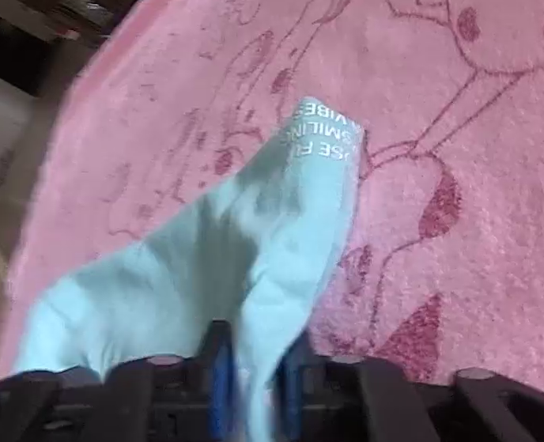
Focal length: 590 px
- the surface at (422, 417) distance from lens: 77 millimeters
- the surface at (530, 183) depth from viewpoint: 125 millimeters
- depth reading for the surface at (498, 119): 139 millimeters
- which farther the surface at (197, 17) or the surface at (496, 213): the surface at (197, 17)
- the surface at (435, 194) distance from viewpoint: 147 millimeters
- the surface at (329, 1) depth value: 231 millimeters
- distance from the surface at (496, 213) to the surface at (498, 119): 26 millimeters
